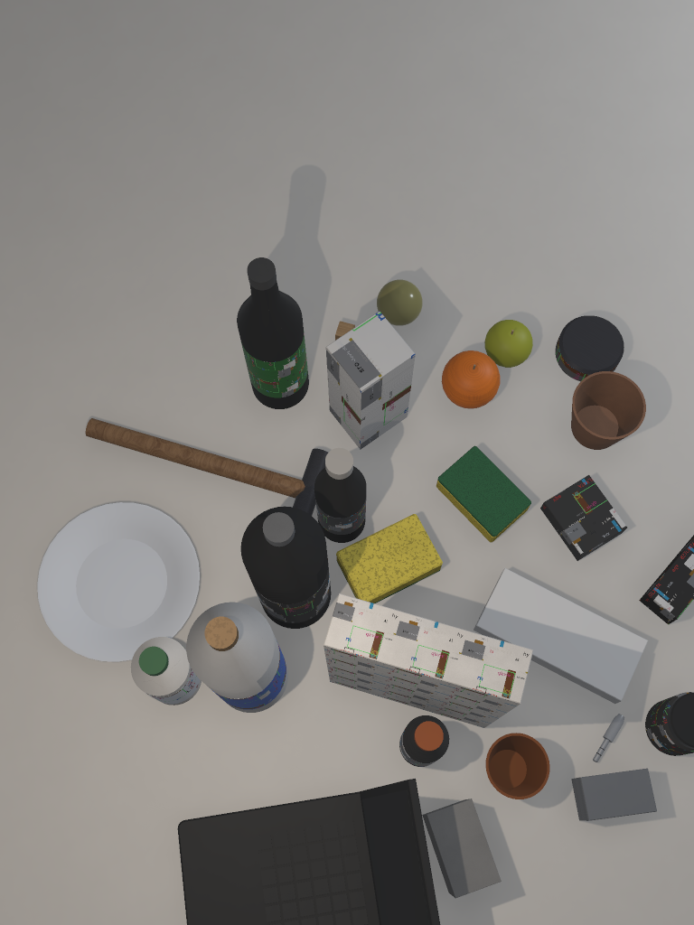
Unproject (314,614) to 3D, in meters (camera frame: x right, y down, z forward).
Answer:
(-0.039, 0.180, 1.227)

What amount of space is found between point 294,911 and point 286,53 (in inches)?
46.42

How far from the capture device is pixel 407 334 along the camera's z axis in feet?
4.595

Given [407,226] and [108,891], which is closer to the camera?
[108,891]

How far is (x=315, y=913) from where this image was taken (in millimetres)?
1159

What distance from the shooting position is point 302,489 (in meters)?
1.305

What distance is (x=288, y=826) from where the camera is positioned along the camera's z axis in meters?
1.189

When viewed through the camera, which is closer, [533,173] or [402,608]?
[402,608]

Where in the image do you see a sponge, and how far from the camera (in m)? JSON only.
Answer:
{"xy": [482, 493], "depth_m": 1.292}

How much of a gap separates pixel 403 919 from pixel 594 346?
0.733 m

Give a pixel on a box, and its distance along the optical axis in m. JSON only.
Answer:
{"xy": [562, 636], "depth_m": 1.236}

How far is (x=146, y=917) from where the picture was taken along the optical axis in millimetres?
1170

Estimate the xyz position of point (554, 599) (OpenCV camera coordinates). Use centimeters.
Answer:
(25.0, 16.5, 125.0)

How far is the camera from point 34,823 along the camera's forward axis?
3.946ft

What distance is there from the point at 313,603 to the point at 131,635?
0.815ft

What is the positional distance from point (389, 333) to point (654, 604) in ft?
1.507

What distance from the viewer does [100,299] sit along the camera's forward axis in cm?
142.1

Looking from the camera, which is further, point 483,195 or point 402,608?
point 483,195

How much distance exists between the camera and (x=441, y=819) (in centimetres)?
112.3
